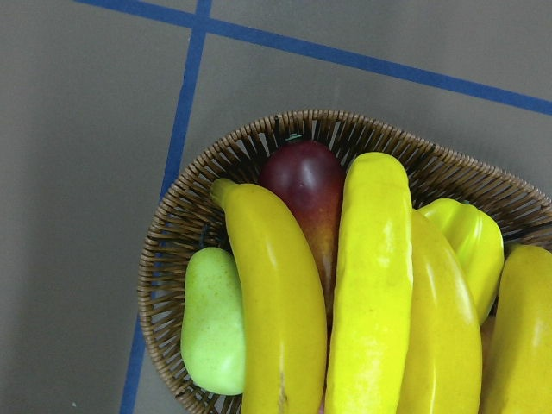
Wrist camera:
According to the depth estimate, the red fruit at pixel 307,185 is 23.7 cm from the camera.
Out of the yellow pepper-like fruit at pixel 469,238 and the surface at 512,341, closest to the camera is the surface at 512,341.
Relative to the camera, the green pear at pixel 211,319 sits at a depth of 23.5 cm.
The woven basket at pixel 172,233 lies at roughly 26.2 cm from the camera.
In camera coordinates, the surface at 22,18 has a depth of 27.1 cm.
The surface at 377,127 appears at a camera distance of 25.3 cm.
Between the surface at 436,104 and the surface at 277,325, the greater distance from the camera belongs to the surface at 436,104.
